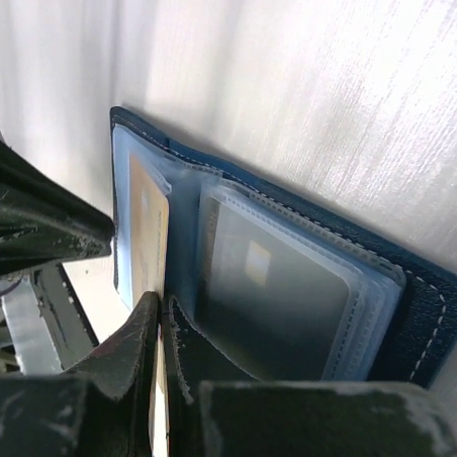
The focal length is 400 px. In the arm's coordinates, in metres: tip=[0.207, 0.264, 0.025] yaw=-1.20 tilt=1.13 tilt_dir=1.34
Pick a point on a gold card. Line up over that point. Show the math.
Gold card: at (150, 206)
Where the gripper would land: (195, 290)
Gap right in the image: about -0.011 m
Gap up in the image: about 0.033 m
Image right, in the arm's axes = (cos(yaw), sin(yaw)) = (cos(-1.20), sin(-1.20)) = (0.362, -0.932)
Image up, in the arm's axes = (-sin(yaw), cos(yaw)) = (0.932, 0.362)
Move = gap right * image right + gap up * image up = -0.011 * (0.362, -0.932) + 0.033 * (0.932, 0.362) = (0.027, 0.022) m
Target = tip + move = (0.207, 0.264) + (0.027, 0.022) = (0.234, 0.286) m
Distance to move = sqrt(0.027^2 + 0.022^2) = 0.035 m
Lined up to begin with (within 0.02 m)? 0.035 >= 0.02, so no
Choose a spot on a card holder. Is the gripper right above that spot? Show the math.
Card holder: at (416, 339)
Where the gripper would land: (195, 290)
Gap right in the image: about 0.083 m
Gap up in the image: about 0.023 m (as if seen from straight overhead; perspective puts the point's pixel below the landing spot)
Image right, in the arm's axes = (cos(yaw), sin(yaw)) = (cos(-1.20), sin(-1.20)) = (0.362, -0.932)
Image up, in the arm's axes = (-sin(yaw), cos(yaw)) = (0.932, 0.362)
Move = gap right * image right + gap up * image up = 0.083 * (0.362, -0.932) + 0.023 * (0.932, 0.362) = (0.051, -0.069) m
Target = tip + move = (0.207, 0.264) + (0.051, -0.069) = (0.258, 0.195) m
Distance to move = sqrt(0.051^2 + (-0.069)^2) = 0.086 m
Lined up (within 0.02 m)? 0.086 >= 0.02, so no
